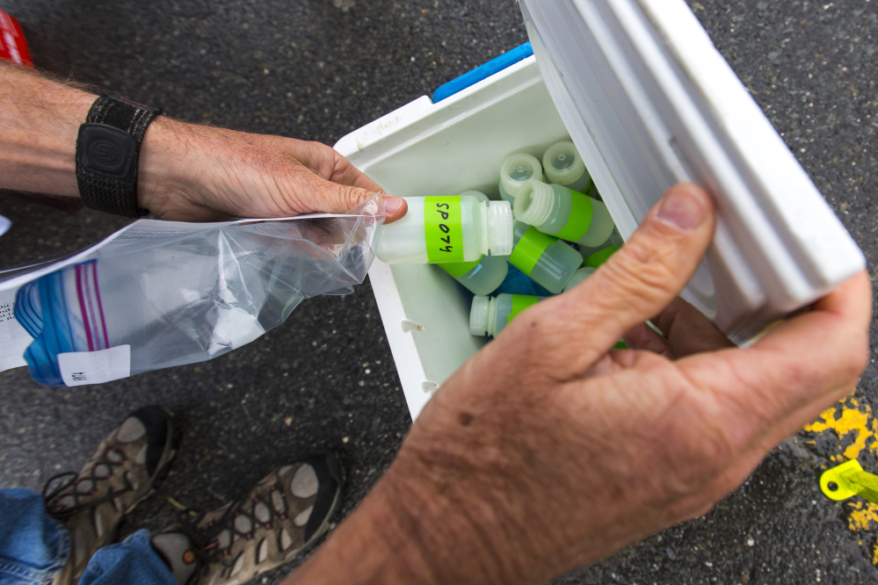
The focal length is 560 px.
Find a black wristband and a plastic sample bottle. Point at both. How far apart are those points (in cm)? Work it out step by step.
Black wristband: at (112, 155), depth ~ 36.5 cm
Plastic sample bottle: at (446, 230), depth ~ 35.5 cm
Offset across the image ~ 22.3 cm
Depth offset = 36.5 - 35.5 = 1.0 cm
Distance = sqrt(offset across the image**2 + depth offset**2) = sqrt(22.3**2 + 1.0**2) = 22.3 cm
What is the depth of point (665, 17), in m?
0.20
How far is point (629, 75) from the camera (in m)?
0.22
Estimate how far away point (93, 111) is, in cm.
36.6
